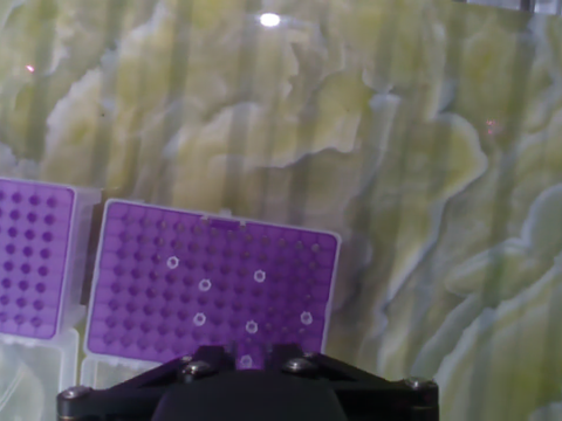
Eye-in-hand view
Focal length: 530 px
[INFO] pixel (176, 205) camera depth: 12.3 inches
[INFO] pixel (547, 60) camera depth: 12.4 inches
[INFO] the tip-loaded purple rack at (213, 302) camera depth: 10.5 inches
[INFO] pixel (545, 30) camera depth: 12.4 inches
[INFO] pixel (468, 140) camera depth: 12.4 inches
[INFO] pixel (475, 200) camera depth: 12.4 inches
